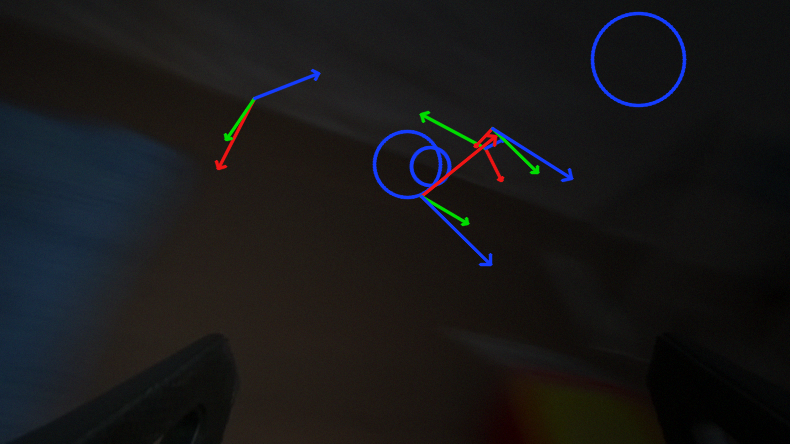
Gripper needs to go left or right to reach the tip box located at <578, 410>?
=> right
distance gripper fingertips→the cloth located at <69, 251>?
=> 29.3cm
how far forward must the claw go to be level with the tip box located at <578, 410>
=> 13.0cm
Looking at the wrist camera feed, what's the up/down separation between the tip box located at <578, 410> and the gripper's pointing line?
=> down 17.6cm
